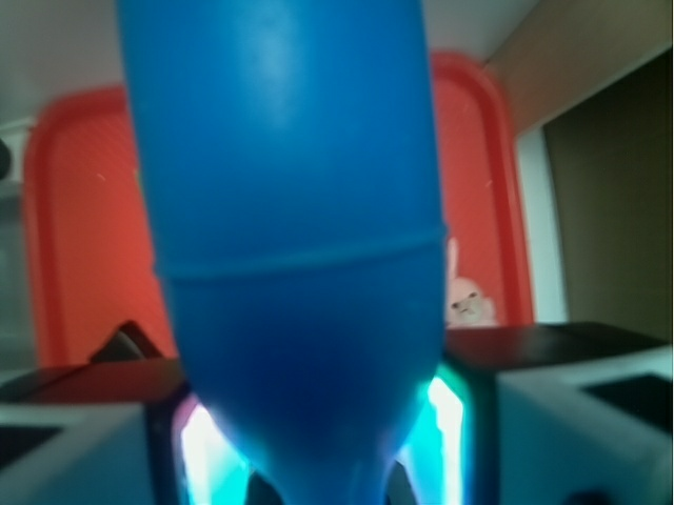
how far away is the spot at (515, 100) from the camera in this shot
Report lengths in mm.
279 millimetres
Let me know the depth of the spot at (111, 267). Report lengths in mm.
279 millimetres
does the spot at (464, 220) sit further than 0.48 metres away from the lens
no
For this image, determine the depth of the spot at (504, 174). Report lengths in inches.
11 inches
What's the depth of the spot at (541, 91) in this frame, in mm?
250 millimetres
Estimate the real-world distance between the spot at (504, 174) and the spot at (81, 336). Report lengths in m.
0.38 metres
